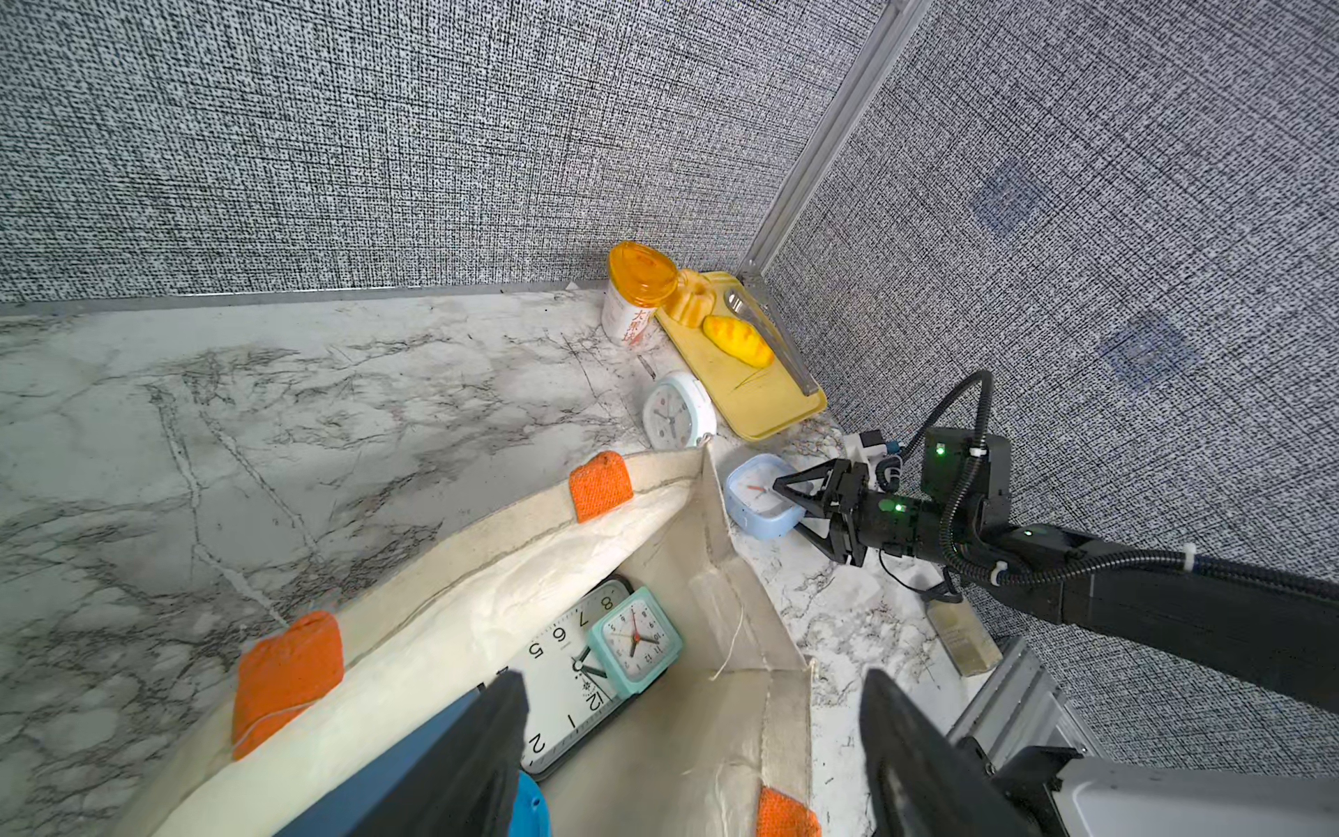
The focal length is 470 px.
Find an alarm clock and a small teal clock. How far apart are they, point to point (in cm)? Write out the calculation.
Alarm clock: pixel (676, 413), depth ≈ 53.6 cm
Small teal clock: pixel (634, 637), depth ≈ 38.6 cm
Gap in the image plane ≈ 17.9 cm
Depth gap = 53.6 − 38.6 = 15.0 cm
Straight-line distance = √(gap in the image plane² + depth gap²) = √(17.9² + 15.0²) = 23.4 cm
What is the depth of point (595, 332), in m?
0.646
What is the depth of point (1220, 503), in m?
0.493
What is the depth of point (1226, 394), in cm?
47.4
